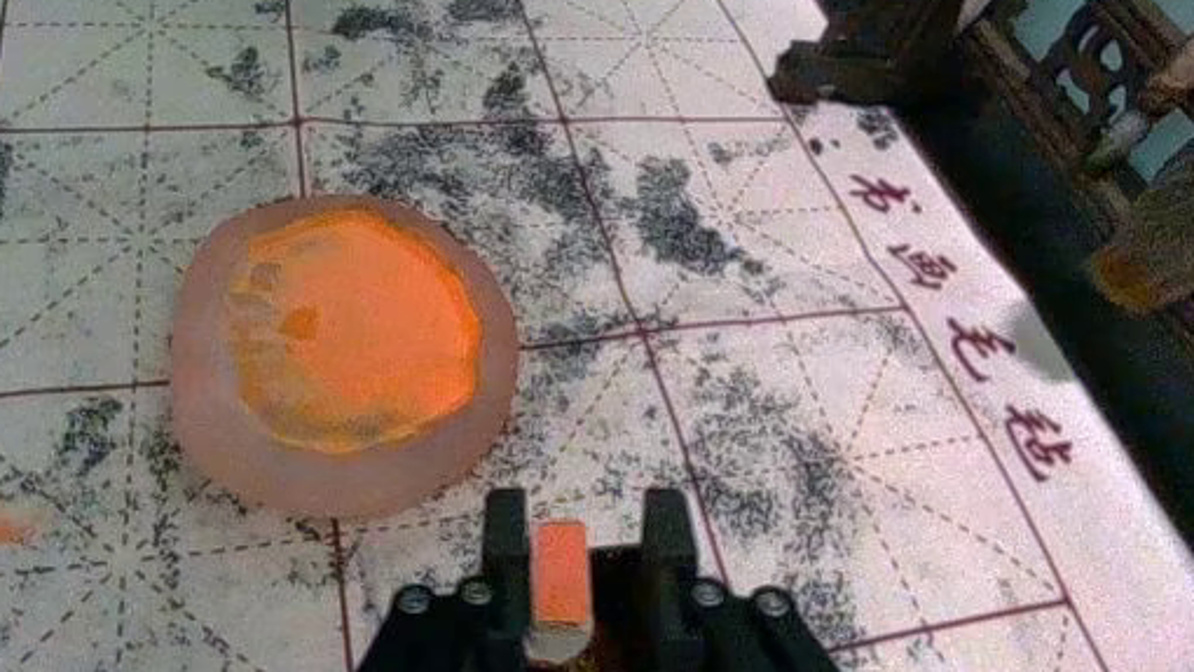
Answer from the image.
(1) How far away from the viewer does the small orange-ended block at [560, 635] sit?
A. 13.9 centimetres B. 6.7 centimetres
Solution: A. 13.9 centimetres
